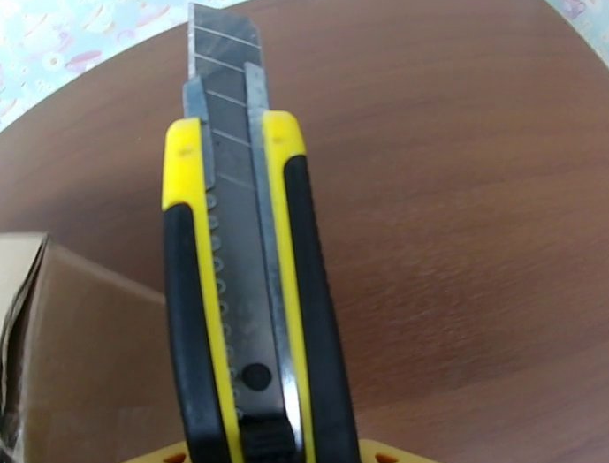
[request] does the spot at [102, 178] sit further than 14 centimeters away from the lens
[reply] Yes
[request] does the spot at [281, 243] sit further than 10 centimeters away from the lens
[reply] No
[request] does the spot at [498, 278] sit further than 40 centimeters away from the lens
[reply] No
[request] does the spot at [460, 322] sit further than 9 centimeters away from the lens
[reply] Yes
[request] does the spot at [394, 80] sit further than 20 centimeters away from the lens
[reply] Yes
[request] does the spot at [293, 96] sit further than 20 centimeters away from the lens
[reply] Yes
